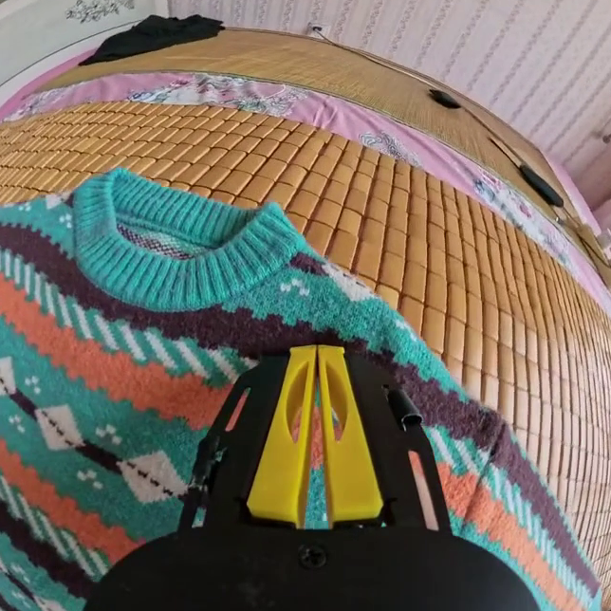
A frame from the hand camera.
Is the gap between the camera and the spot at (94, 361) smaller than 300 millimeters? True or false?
True.
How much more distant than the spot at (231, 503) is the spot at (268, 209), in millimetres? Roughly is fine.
Approximately 145 millimeters.
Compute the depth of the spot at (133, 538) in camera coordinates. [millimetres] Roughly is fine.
Approximately 91 millimeters.
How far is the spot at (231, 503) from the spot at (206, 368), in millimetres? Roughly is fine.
Approximately 105 millimeters.
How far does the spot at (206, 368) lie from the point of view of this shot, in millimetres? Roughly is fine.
Approximately 148 millimeters.
